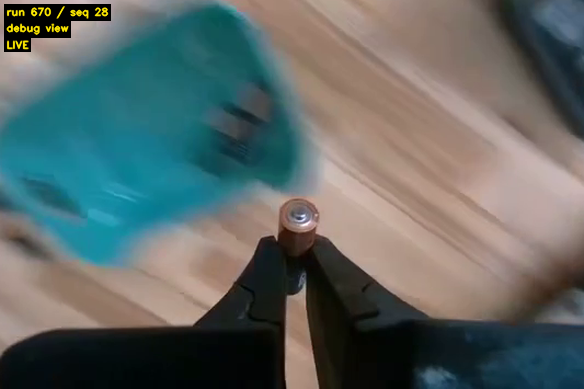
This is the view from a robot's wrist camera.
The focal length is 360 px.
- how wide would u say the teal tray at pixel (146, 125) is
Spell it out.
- twelve centimetres
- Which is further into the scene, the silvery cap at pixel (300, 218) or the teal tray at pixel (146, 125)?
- the teal tray
